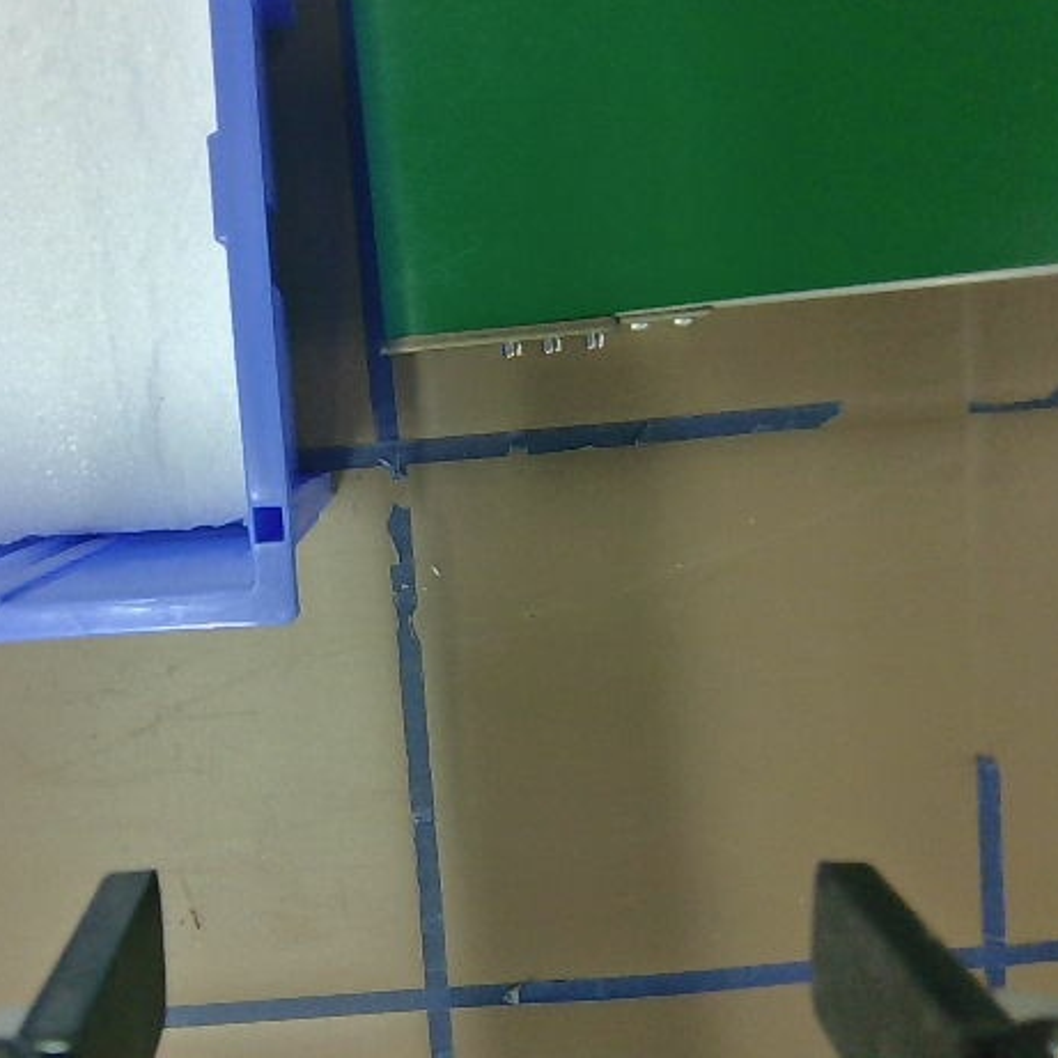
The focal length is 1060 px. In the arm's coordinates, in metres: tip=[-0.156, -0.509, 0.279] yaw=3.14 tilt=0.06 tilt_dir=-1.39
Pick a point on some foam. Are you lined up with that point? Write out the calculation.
Foam: pixel (14, 106)
Where the gripper would land: (439, 611)
Error right in the picture ≈ -0.155 m
Error up in the picture ≈ 0.199 m
Picture right, in the arm's axes = (cos(yaw), sin(yaw)) = (cos(3.14), sin(3.14)) = (-1.000, 0.002)
Picture up, in the arm's axes = (-sin(yaw), cos(yaw)) = (-0.002, -1.000)
Move = error right · picture right + error up · picture up = -0.155 · (-1.000, 0.002) + 0.199 · (-0.002, -1.000) = (0.155, -0.199) m
New position = tip + move = (-0.156, -0.509) + (0.155, -0.199) = (-0.001, -0.708) m
Length of the move = √(0.155² + (-0.199)²) = 0.252 m
Lined up (within 0.02 m)? 0.252 ≥ 0.02, so no
